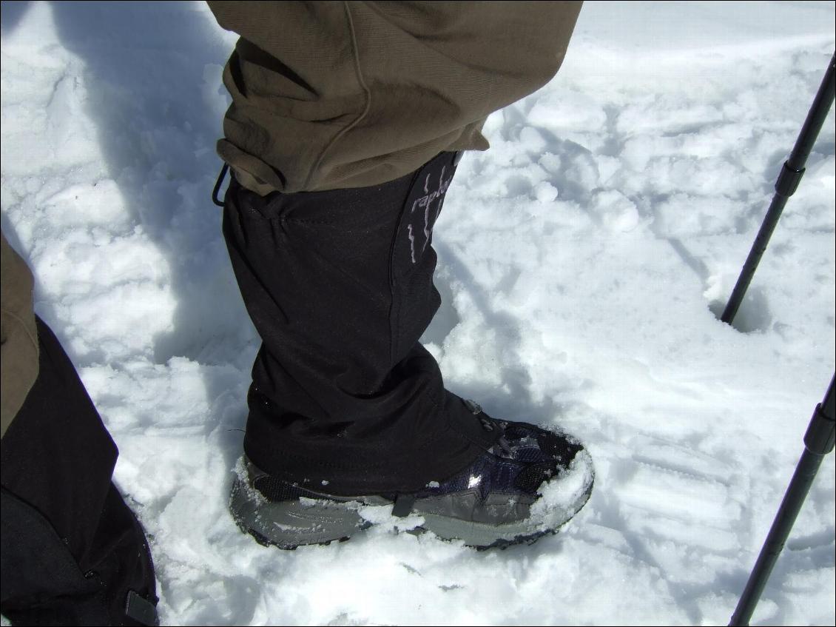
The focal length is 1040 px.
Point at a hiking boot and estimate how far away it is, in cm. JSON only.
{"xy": [445, 505], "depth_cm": 85.4}
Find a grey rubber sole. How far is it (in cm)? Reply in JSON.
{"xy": [433, 512], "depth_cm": 85.4}
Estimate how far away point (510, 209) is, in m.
1.139
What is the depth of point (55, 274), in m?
1.023
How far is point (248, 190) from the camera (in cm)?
70.0
